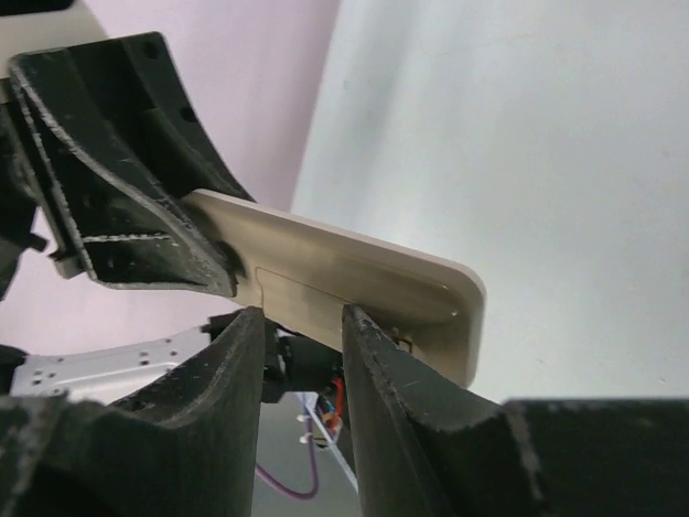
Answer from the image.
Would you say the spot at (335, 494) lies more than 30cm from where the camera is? yes
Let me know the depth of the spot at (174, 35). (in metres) 0.652m
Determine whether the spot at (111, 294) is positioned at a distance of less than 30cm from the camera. no
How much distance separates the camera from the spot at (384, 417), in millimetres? 69mm
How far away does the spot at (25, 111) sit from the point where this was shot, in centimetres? 18.0cm
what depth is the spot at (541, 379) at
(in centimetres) 32.4cm
